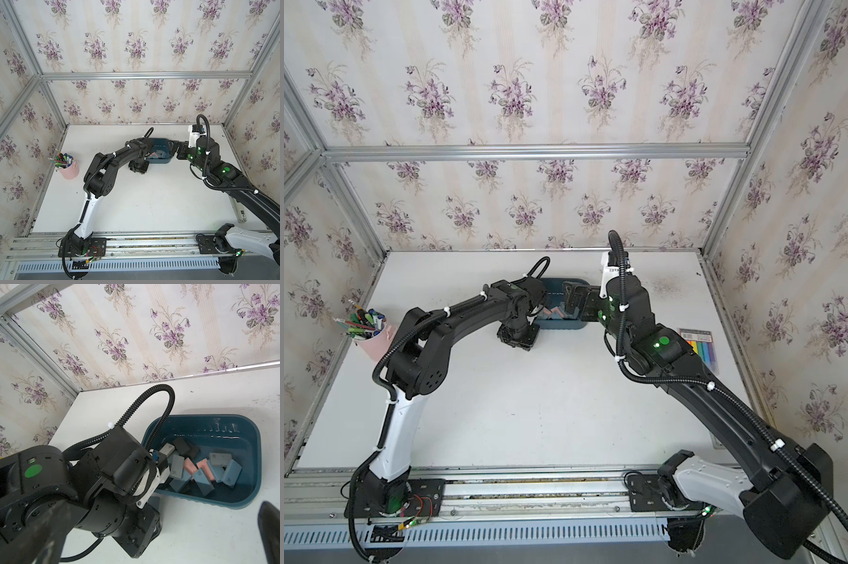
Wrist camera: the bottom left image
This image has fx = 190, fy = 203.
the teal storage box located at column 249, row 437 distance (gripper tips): 13.2 inches
